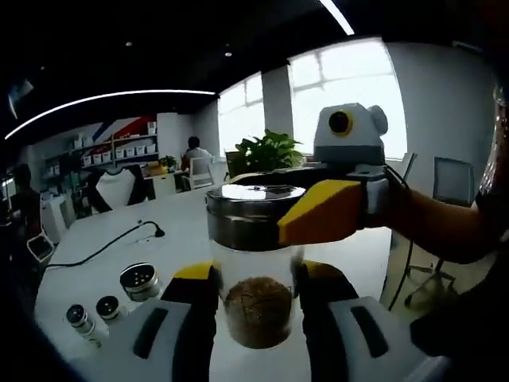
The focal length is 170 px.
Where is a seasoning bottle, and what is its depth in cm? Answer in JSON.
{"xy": [254, 315], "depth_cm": 7.9}
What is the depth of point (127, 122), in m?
3.628
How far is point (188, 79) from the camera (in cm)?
300.1
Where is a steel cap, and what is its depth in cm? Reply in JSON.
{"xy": [238, 219], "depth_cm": 6.9}
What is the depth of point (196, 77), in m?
2.994
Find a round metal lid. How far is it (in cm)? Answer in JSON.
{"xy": [137, 280], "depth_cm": 13.3}
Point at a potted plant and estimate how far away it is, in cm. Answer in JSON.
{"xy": [266, 151], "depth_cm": 89.5}
